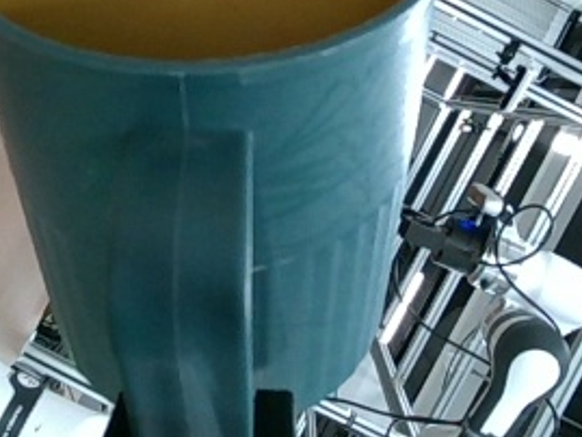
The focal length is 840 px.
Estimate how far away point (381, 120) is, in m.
0.120
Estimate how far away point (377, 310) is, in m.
0.156
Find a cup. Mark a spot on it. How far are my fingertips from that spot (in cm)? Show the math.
Where the fingertips would meet: at (205, 434), depth ~ 16.4 cm
Cup: at (200, 11), depth ~ 17.0 cm
Forward = object depth - fingertip depth = 17.0 - 16.4 = 0.6 cm
Right of the fingertips ~ -0.1 cm
Down from the fingertips ~ -8.4 cm
Distance = sqrt(forward**2 + right**2 + down**2) = sqrt(0.6**2 + (-0.1)**2 + (-8.4)**2) = 8.4 cm
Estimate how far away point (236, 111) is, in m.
0.107
